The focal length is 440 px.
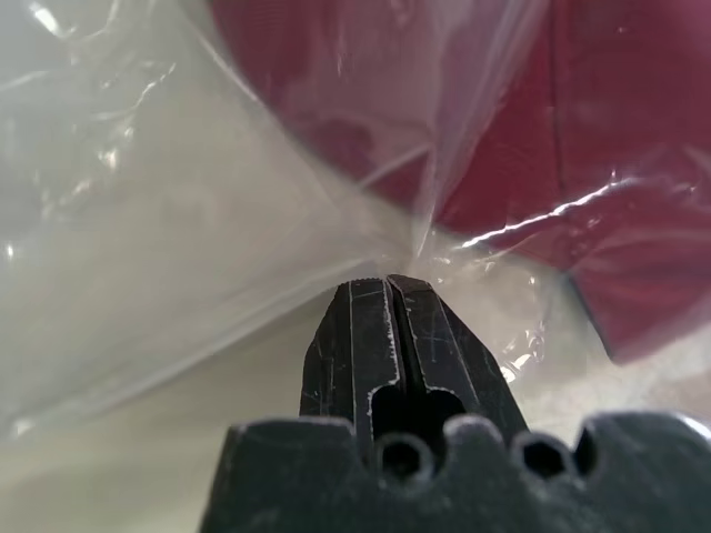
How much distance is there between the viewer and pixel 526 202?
0.364 ft

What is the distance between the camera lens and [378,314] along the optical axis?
73 millimetres

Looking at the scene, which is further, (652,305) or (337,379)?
(652,305)

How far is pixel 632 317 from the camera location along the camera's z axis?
13.0 centimetres

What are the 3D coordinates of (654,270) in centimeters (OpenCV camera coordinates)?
(8.9, 0.1, 12.6)

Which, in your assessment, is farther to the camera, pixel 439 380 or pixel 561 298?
pixel 561 298

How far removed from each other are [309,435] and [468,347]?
0.030 meters

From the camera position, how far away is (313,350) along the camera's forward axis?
0.071 metres

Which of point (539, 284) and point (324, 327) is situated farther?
point (539, 284)

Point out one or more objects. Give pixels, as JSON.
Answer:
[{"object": "cap", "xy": [579, 167]}]

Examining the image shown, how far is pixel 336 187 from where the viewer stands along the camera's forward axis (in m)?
0.104

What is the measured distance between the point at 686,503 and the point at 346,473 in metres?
0.034

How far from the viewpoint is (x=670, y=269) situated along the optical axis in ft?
0.415

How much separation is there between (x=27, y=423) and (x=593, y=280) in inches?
6.56

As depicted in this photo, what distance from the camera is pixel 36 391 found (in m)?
0.123

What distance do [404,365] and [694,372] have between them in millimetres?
127

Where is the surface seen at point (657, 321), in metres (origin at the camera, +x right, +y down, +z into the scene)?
(0.095, 0.017, 0.133)

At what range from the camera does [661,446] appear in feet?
0.159
